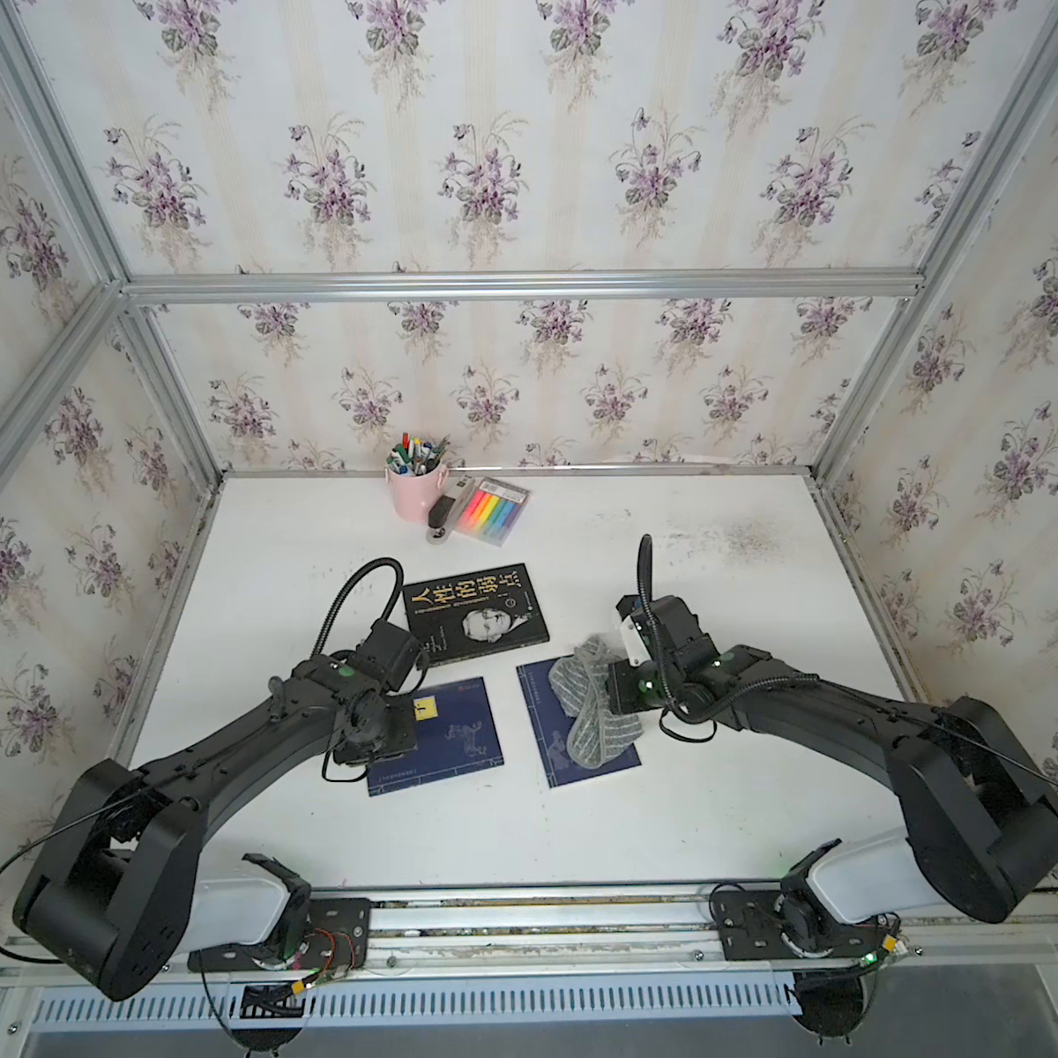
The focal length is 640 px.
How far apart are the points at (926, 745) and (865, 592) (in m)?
0.73
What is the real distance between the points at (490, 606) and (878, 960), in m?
0.65
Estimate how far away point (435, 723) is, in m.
0.92
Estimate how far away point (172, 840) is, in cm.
41.3
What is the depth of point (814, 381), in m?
1.13
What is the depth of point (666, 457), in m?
1.29
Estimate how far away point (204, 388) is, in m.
1.13
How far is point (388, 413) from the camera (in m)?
1.19
